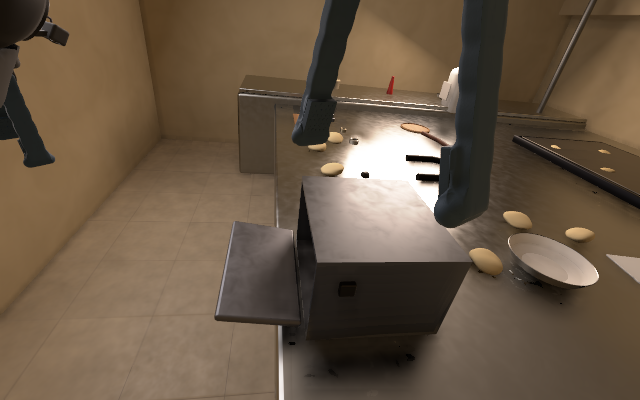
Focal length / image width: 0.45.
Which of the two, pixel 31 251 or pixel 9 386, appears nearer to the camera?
pixel 9 386

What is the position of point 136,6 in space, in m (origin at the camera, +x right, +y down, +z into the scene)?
(-1.854, -1.955, 3.022)

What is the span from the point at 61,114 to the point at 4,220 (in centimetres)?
79.0

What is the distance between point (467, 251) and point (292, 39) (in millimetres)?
3151

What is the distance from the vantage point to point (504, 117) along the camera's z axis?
3.305 meters

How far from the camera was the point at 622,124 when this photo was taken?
123.32 inches

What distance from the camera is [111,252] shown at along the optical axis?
2046 millimetres

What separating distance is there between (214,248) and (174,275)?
336mm

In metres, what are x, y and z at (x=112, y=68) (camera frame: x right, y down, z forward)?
(-1.806, -1.145, 2.604)

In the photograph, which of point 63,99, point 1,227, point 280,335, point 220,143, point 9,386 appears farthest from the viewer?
point 220,143

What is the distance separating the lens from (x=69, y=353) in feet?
4.757

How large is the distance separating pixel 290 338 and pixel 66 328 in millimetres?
1480

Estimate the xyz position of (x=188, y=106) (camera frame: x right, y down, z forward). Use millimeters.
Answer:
(-1610, -1144, 3661)

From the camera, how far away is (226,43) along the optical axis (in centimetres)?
336.5

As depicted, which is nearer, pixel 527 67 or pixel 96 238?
pixel 96 238

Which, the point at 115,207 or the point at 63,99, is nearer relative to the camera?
the point at 63,99

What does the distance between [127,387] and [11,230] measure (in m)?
1.091

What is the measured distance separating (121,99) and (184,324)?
2256 millimetres

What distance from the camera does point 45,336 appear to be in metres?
1.507

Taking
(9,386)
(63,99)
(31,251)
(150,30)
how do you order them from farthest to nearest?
1. (150,30)
2. (63,99)
3. (31,251)
4. (9,386)

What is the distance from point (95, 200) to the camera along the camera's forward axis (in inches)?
94.80

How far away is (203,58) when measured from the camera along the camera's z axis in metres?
3.413

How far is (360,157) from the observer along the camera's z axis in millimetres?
1960
